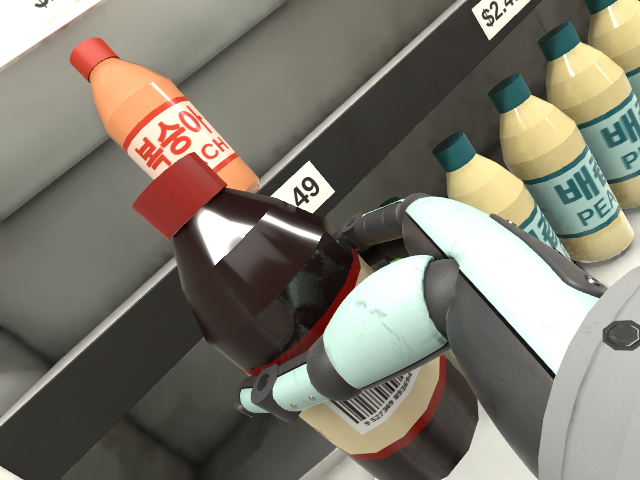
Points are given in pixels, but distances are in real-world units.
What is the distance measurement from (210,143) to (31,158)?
11.61 inches

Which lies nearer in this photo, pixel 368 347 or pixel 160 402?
pixel 368 347

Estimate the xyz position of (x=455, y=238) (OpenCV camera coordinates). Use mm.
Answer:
(33, 0, 81)

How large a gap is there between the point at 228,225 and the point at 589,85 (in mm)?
402

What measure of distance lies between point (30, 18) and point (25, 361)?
466mm

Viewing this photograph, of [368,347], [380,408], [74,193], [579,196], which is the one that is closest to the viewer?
[368,347]

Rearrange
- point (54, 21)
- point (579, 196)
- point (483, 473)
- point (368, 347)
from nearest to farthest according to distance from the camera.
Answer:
1. point (368, 347)
2. point (54, 21)
3. point (483, 473)
4. point (579, 196)

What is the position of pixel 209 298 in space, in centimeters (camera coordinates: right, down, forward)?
(-3.7, 2.0, 11.2)

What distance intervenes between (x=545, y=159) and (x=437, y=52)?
0.510ft

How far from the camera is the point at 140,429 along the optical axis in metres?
0.561

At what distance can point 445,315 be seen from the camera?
0.073 meters

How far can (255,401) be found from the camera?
0.353 feet

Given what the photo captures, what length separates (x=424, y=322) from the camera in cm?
7.4

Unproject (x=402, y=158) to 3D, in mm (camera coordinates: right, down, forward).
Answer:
(174, -172, 703)

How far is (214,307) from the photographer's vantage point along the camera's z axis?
112mm

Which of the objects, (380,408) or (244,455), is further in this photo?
(244,455)

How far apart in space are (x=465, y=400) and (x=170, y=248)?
529 mm

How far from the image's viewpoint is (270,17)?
0.597 meters

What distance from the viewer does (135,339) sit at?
198 mm

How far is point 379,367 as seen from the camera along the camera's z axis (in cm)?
8.1

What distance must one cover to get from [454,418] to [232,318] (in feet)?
0.323

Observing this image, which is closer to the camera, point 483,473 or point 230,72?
point 483,473

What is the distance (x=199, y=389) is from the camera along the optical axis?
592 mm
